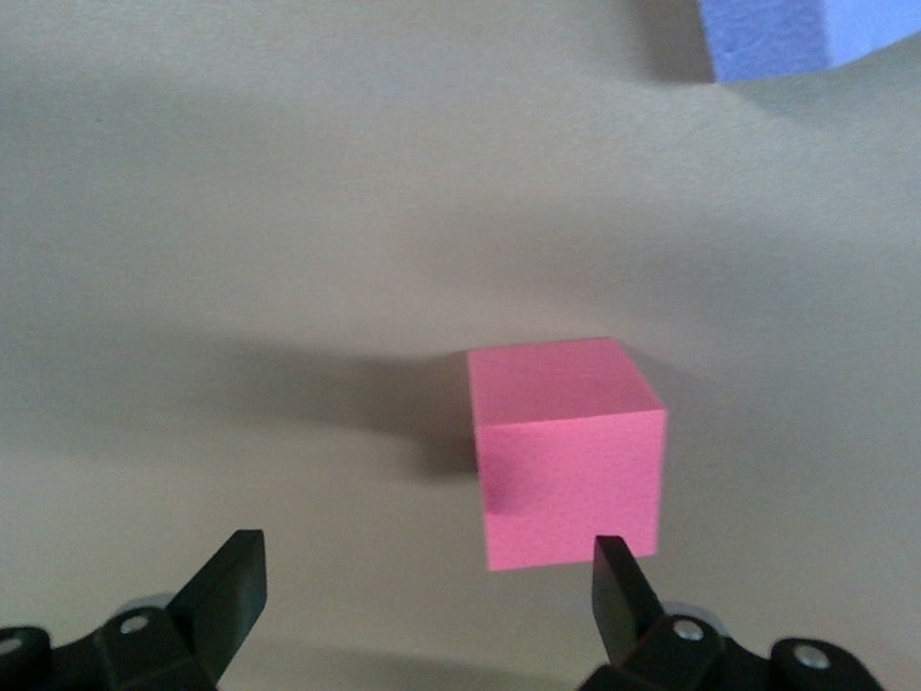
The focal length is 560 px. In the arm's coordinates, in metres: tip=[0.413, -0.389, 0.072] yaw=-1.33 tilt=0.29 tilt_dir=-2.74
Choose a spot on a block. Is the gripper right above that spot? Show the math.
Block: pixel (567, 413)
Spot straight below the gripper: (431, 430)
Error right in the picture ≈ 0.045 m
Error up in the picture ≈ 0.035 m
Picture right, in the arm's axes = (cos(yaw), sin(yaw)) = (cos(-1.33), sin(-1.33)) = (0.238, -0.971)
Picture up, in the arm's axes = (-sin(yaw), cos(yaw)) = (0.971, 0.238)
Move = error right * picture right + error up * picture up = 0.045 * (0.238, -0.971) + 0.035 * (0.971, 0.238) = (0.045, -0.035) m
New position = tip + move = (0.413, -0.389) + (0.045, -0.035) = (0.458, -0.424) m
Length of the move = sqrt(0.045^2 + (-0.035)^2) = 0.057 m
Lined up (within 0.02 m)? 0.057 >= 0.02, so no
